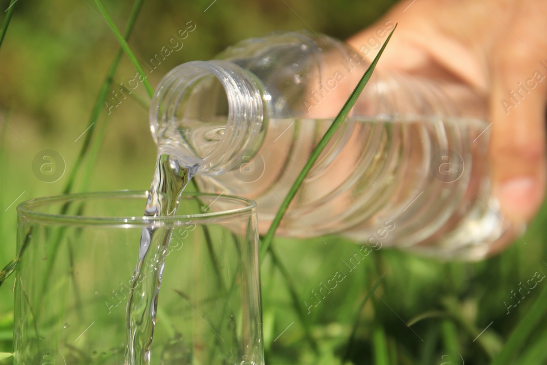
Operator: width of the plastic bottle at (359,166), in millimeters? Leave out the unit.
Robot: 65
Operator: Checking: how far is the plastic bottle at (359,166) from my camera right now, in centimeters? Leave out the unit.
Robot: 40.3
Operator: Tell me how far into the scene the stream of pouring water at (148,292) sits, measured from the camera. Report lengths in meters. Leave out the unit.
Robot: 0.300
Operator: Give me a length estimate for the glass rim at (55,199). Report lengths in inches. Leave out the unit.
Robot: 2.5
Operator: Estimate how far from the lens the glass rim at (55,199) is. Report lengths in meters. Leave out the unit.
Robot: 0.318
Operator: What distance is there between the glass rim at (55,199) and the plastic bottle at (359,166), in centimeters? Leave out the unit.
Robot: 13.4
